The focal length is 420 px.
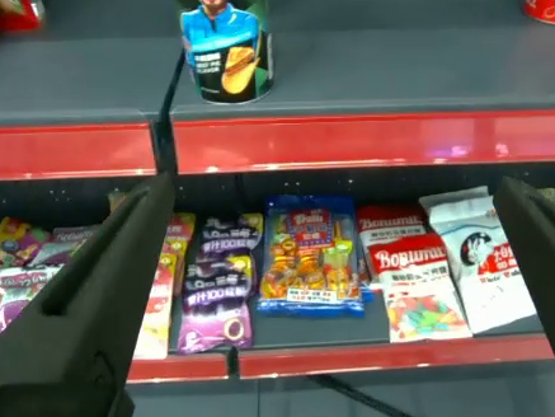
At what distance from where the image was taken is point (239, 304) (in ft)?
2.10

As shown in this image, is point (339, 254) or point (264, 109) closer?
point (264, 109)

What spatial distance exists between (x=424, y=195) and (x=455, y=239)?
0.445 feet

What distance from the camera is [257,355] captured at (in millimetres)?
608

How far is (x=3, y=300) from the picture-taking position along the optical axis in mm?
665

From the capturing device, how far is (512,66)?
0.35m

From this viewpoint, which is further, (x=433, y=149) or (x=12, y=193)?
(x=12, y=193)

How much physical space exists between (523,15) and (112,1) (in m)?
0.45

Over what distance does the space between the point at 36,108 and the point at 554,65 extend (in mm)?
428

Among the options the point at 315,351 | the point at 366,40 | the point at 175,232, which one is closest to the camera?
the point at 366,40

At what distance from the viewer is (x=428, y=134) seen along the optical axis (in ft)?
1.01

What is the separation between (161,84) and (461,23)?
0.988 feet

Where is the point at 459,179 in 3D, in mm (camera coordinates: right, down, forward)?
(337, -53, 754)

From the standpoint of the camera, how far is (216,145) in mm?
315

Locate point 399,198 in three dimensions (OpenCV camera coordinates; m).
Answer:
(0.231, -0.018, 0.777)

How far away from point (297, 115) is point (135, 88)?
0.14 metres

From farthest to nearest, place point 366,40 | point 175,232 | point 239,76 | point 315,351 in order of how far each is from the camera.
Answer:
point 175,232, point 315,351, point 366,40, point 239,76

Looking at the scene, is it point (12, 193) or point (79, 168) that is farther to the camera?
point (12, 193)

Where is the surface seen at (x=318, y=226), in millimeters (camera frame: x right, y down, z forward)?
(70, 32, 708)

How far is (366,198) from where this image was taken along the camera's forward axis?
2.554 ft

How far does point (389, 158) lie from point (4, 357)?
0.28 meters

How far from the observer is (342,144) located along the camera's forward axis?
31.2 cm

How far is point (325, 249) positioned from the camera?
67.8 centimetres
